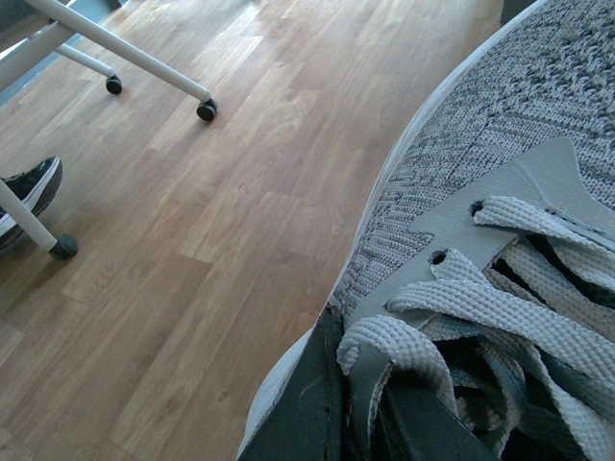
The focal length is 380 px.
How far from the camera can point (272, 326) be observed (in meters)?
0.631

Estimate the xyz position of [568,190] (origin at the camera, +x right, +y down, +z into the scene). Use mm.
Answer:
(57, -10, 83)

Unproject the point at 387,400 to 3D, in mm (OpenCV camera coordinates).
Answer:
(14, 28, 64)

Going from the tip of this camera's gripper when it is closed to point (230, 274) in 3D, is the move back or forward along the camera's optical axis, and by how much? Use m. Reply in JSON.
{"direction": "forward", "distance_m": 0.615}

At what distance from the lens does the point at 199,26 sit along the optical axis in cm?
142.3

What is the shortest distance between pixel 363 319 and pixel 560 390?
39 mm

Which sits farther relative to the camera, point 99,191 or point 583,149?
point 99,191

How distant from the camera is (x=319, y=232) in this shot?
70.7 centimetres

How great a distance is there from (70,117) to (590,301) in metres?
1.583

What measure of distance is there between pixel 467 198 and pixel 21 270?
1096 millimetres

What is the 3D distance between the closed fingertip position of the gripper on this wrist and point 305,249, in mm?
595

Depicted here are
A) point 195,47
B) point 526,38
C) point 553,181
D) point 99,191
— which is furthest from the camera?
point 195,47

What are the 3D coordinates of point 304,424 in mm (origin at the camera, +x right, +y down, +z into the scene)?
(0, 30, 60)

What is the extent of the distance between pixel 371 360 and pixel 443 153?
0.064 metres

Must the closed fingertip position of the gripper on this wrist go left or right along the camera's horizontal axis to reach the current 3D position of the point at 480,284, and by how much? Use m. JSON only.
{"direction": "right", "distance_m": 0.025}

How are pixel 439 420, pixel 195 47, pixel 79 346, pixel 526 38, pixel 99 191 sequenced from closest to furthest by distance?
pixel 439 420, pixel 526 38, pixel 79 346, pixel 99 191, pixel 195 47

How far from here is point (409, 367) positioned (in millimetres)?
67

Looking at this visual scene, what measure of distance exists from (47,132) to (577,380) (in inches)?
63.08

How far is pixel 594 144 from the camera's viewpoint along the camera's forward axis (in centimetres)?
8.6

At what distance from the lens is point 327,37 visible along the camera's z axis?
110.7cm

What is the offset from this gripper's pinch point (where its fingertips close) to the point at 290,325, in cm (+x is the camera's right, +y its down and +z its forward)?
(-3.5, 12.3, 51.9)

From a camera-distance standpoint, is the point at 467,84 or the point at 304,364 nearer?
the point at 304,364

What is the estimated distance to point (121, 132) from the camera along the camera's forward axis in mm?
1154

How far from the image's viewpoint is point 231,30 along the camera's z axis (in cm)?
132.6

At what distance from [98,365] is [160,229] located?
30.0cm

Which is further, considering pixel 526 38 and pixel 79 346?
pixel 79 346

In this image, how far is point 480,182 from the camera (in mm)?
93
